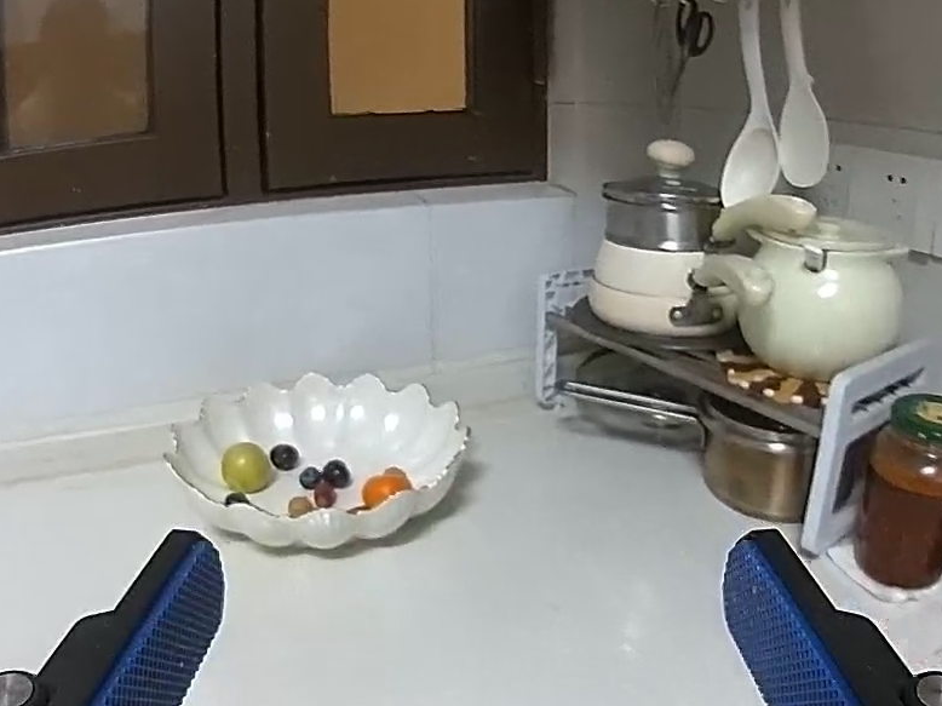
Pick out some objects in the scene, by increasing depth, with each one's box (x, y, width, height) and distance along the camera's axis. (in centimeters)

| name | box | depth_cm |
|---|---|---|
| stainless steel saucepan | [558, 374, 259, 149] | 62.9 |
| green fruit | [220, 442, 55, 53] | 67.6 |
| white scalloped bowl | [166, 374, 301, 176] | 78.1 |

